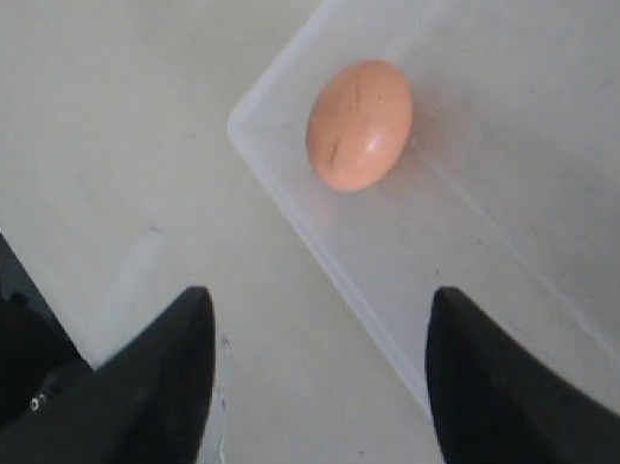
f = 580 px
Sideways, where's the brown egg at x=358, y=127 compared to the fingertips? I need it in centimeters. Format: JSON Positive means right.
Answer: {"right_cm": 1.5}
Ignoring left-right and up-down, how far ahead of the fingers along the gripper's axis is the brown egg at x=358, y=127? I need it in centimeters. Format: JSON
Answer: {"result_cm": 11.8}
